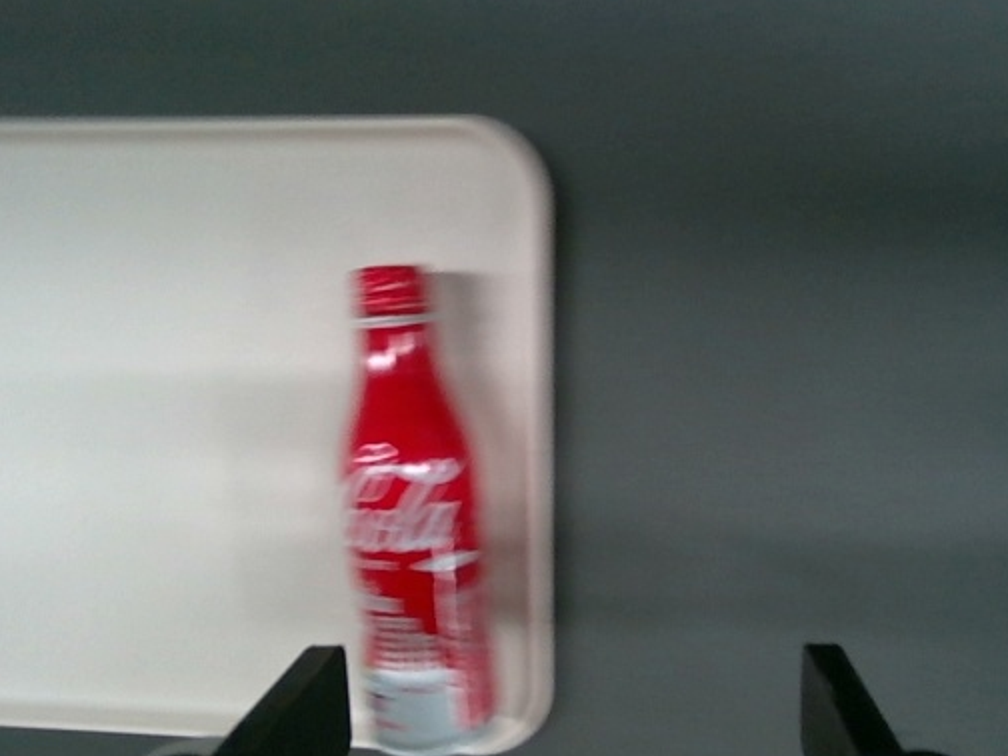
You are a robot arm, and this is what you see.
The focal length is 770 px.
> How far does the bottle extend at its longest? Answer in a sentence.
Tip to tip, the bottle measures about 7.3 inches.
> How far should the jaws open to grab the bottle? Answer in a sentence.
To grasp the bottle, the gripper must open about 1.9 inches.
